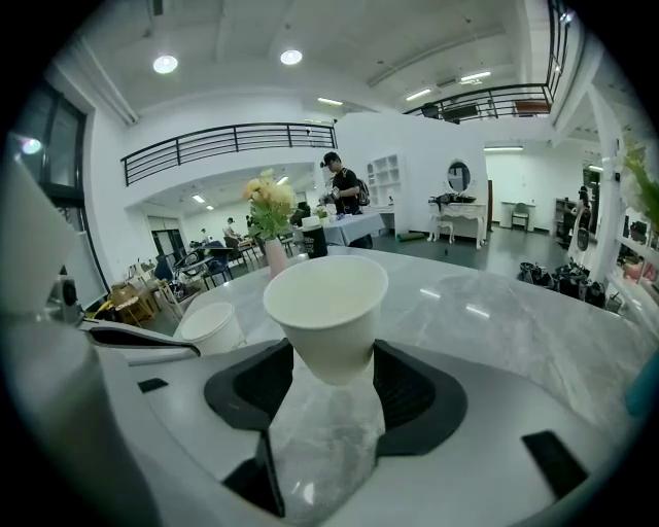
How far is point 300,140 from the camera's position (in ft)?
12.420

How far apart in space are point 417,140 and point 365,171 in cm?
156.2

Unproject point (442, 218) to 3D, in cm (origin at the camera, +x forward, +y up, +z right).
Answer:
(256.4, 90.0, 209.0)

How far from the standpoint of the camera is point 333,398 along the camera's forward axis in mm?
139

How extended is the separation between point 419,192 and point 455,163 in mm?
961

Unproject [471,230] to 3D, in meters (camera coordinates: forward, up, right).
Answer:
(2.249, 0.648, 2.508)

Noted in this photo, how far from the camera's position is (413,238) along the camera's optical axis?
3078 mm

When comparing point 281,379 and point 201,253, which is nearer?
point 281,379

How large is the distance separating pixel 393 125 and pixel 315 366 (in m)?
4.472

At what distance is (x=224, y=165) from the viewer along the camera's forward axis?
297.8 centimetres

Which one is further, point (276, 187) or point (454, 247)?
point (454, 247)

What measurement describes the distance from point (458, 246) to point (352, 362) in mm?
3193

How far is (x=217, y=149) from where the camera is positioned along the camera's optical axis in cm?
283.2

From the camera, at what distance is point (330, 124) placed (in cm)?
429.2

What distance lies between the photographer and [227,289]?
46.3 cm

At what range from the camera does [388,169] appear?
10.358 ft
